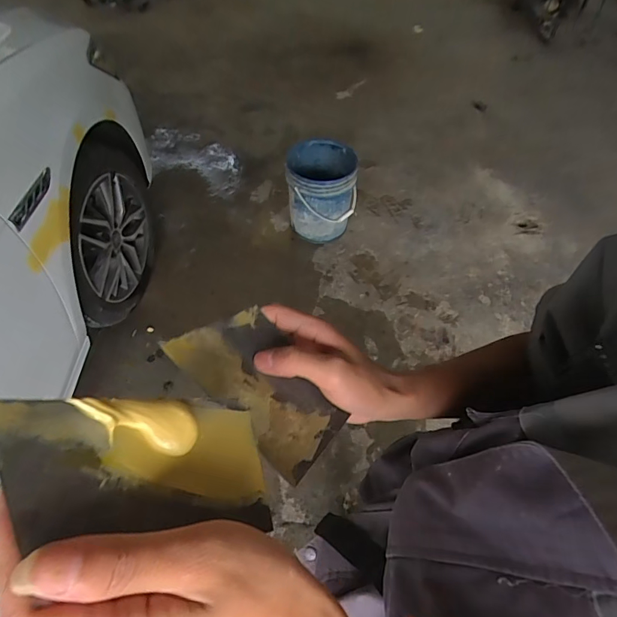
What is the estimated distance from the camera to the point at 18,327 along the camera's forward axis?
0.910m

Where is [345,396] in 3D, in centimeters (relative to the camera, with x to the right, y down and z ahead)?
(2.7, 6.3, 29.4)

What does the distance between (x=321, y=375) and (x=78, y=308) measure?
1085 millimetres

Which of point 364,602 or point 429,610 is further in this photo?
point 364,602

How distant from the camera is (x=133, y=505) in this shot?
0.177 m

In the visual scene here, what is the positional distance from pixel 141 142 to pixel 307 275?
86.5 cm

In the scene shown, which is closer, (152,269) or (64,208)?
(64,208)

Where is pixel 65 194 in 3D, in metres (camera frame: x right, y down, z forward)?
(-0.632, -0.297, 1.062)

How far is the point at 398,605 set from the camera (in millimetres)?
294

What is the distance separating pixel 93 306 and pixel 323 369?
124.2 centimetres

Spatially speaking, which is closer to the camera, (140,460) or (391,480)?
(140,460)

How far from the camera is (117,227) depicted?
4.699 ft

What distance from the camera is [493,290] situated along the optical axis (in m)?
1.702

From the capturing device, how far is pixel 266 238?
186.8cm

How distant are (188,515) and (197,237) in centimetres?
179.1

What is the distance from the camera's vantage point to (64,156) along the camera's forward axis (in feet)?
3.460

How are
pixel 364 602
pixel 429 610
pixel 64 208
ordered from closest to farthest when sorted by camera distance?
pixel 429 610 → pixel 364 602 → pixel 64 208

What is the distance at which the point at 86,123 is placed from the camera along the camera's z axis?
45.67 inches

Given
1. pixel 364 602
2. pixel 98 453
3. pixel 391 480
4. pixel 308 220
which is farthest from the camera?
pixel 308 220

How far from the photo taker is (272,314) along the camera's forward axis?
0.322m

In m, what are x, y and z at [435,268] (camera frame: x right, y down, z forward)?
(0.548, -0.171, 1.758)

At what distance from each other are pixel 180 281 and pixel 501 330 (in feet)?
4.415

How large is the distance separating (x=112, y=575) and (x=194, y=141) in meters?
2.205
